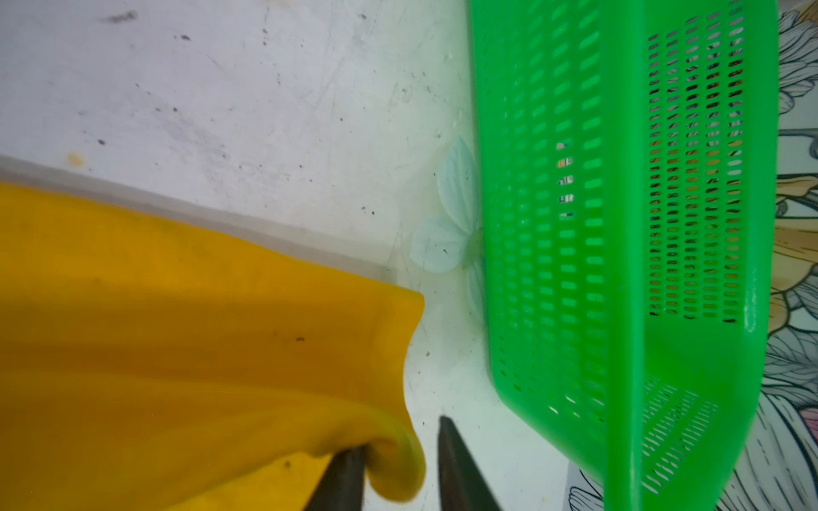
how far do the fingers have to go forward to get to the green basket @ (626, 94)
4.4cm in the pointing direction.

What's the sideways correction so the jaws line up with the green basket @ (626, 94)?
Should be 7.4cm right.

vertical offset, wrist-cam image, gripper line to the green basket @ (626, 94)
Offset is 9.3cm up.

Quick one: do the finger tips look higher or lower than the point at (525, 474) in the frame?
The finger tips are higher in the frame.

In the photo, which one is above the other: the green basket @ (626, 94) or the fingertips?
In the photo, the green basket @ (626, 94) is above the fingertips.

